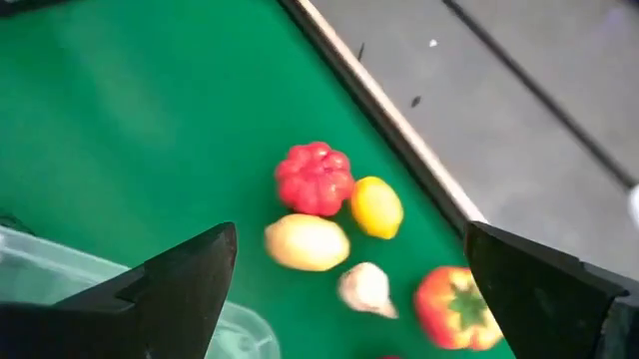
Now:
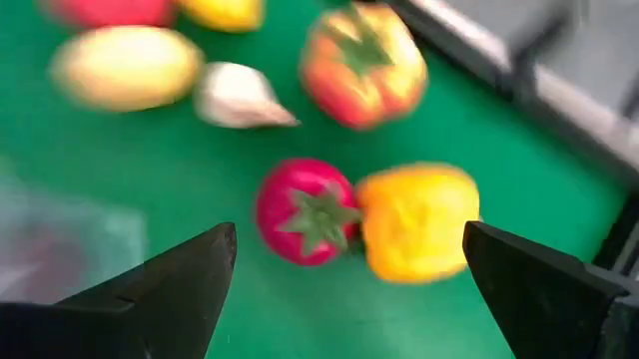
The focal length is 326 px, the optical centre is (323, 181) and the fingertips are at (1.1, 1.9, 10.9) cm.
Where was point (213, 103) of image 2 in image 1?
[352, 292]
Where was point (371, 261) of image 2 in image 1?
out of view
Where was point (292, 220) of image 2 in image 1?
out of view
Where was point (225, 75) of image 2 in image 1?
[366, 275]
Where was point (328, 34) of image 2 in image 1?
[449, 283]
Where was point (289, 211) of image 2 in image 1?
out of view
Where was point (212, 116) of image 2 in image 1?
[346, 298]
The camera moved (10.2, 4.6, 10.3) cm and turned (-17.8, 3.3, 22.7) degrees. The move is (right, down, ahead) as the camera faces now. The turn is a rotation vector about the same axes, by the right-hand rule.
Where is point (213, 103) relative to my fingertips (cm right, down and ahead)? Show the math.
Match in image 1: (352, 292)
Lens distortion: small
Corrected for the turn = (352, 292) rotated by (17.8, -3.3, -22.7) degrees = (352, 174)
Shift in x = 352 - 213 = 139 px
Pixels from centre = 352 - 323 = 29 px
Depth = (focal length × move right - pixels from centre × move ahead) / shift = (326 × 10.2 - 29 × 10.3) / 139 = (3325.2 - 298.7) / 139 = 3026.5 / 139 = 21.8 cm
Right of the camera ≈ -7.5 cm
Down from the camera ≈ -5.3 cm
From the fingertips = (right, down, depth) - fingertips = (-7.5, -5.3, 21.8) - (1.1, 1.9, 10.9) = (-8.6, -7.2, 10.9) cm
If I closed now, would that point be between the fingertips? no
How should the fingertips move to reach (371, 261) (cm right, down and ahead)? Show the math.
Match in image 1: out of view, so can't triangulate
Depth ≈ 19.8 cm
Right of the camera = (x - centre x) × depth / focal length = (371 - 323) × 19.8 / 326 = 2.9 cm
Down from the camera = (y - centre y) × depth / focal length = (261 - 181) × 19.8 / 326 = 4.9 cm
From the fingertips = (right, down, depth) - fingertips = (2.9, 4.9, 19.8) - (1.1, 1.9, 10.9) = (1.8, 3.0, 8.9) cm
If I closed now, would that point be between the fingertips? no
